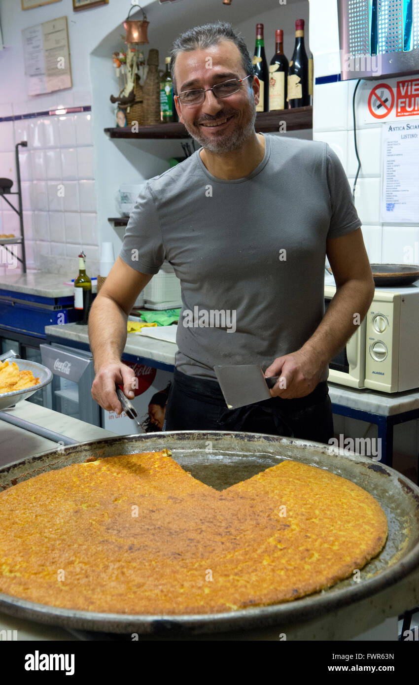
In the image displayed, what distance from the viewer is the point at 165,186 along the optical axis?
1577mm

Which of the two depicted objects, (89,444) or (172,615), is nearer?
(172,615)

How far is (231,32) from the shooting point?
4.81 ft

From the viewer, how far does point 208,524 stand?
101 centimetres

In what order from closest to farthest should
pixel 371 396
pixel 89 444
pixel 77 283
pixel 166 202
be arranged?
pixel 89 444
pixel 166 202
pixel 371 396
pixel 77 283

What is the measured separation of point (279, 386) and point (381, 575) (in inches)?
22.3

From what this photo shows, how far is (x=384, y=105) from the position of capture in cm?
249

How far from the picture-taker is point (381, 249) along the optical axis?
2611 mm

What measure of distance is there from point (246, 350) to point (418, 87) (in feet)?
4.78

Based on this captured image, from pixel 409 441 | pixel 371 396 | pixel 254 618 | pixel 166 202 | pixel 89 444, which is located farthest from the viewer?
pixel 409 441

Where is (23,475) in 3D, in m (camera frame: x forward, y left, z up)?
(1.20, 0.35, -0.25)

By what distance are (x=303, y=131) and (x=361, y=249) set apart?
2.01 m

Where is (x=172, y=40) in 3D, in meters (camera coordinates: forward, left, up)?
(3.97, 0.23, 1.88)

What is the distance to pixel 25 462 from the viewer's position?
1214 mm

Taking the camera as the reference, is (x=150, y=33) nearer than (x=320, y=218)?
No

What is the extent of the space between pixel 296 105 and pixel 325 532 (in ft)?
7.82

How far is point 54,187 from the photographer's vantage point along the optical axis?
439 centimetres

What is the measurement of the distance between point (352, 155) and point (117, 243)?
2004mm

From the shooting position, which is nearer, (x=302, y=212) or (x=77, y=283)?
(x=302, y=212)

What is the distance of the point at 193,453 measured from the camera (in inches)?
51.6

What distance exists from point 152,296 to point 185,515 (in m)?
2.72

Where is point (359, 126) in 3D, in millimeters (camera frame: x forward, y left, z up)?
(2590, -610, 881)

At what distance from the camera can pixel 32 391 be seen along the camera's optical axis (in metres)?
1.36
